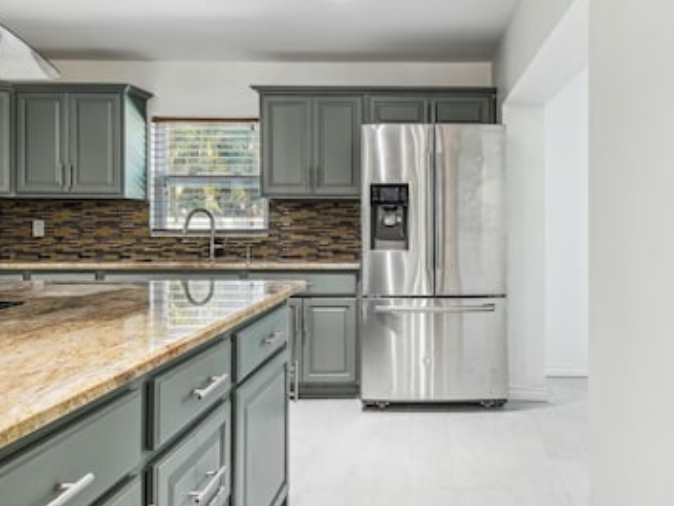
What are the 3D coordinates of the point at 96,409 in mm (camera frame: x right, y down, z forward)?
(-405, 265, 1154)

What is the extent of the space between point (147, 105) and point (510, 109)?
2892mm

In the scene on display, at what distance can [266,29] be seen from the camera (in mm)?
4249

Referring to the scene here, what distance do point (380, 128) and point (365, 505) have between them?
2279mm

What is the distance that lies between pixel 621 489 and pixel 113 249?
14.5ft

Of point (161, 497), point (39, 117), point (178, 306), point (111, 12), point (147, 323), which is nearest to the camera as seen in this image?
point (161, 497)

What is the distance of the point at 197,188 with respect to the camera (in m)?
5.16

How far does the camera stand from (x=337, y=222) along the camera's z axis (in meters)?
5.00

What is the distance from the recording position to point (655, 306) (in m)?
1.44

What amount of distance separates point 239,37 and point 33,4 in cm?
124

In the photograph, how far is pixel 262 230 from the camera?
5094mm

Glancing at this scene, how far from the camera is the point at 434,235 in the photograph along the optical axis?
155 inches

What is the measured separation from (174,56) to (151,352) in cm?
423

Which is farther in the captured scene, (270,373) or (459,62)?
(459,62)

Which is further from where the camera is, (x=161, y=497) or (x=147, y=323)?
(x=147, y=323)

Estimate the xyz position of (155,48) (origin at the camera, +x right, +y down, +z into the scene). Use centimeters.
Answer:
(-135, -155, 484)

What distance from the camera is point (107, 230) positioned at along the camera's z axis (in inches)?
206

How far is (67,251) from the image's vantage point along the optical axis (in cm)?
528

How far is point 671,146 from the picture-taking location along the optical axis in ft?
4.34

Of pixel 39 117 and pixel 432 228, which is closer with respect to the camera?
pixel 432 228

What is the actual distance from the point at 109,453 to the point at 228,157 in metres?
4.14

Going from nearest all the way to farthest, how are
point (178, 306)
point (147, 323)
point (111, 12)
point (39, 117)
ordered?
point (147, 323) < point (178, 306) < point (111, 12) < point (39, 117)

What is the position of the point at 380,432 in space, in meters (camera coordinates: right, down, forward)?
(0.26, 1.02, 3.63)
